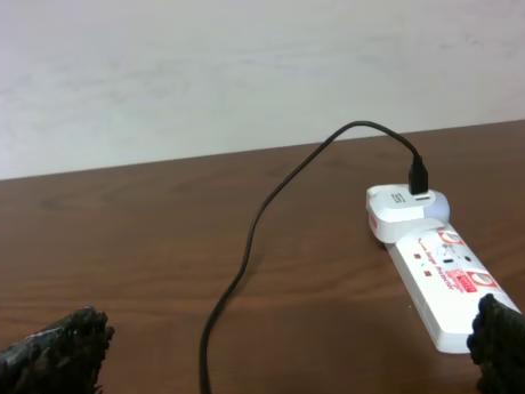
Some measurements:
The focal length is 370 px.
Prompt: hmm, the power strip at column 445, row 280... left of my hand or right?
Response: Right

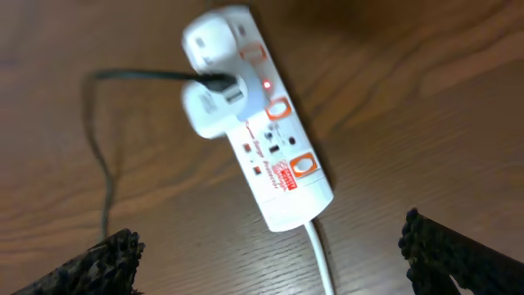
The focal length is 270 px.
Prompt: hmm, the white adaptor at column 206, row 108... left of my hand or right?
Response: Left

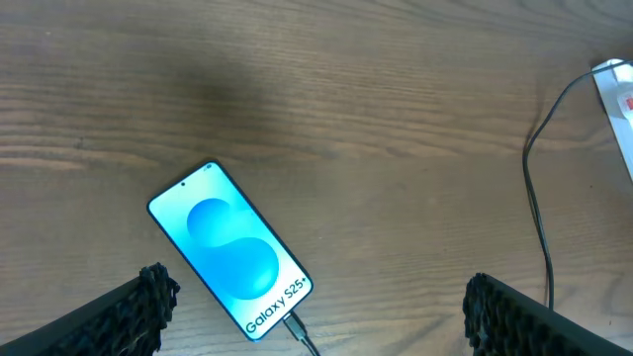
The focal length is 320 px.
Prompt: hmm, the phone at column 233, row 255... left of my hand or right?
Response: Left

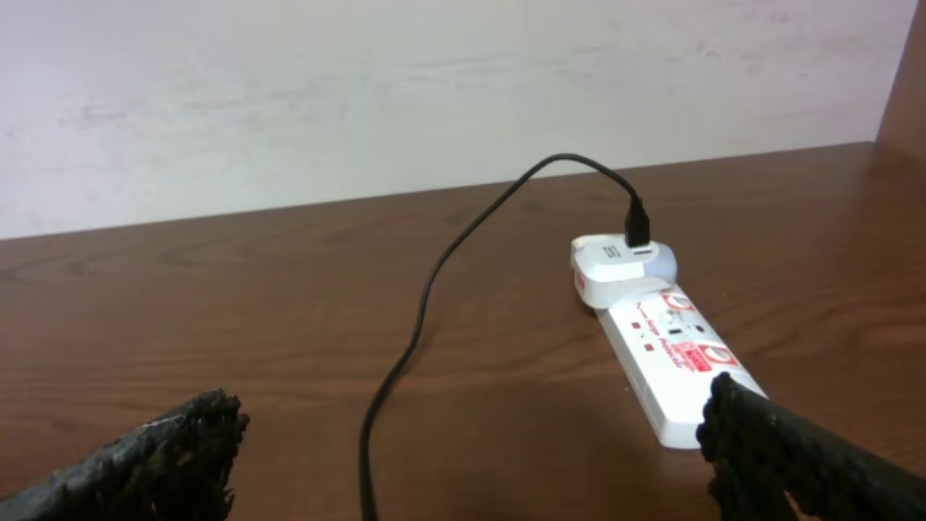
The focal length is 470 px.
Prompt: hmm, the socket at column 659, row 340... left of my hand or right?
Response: Right

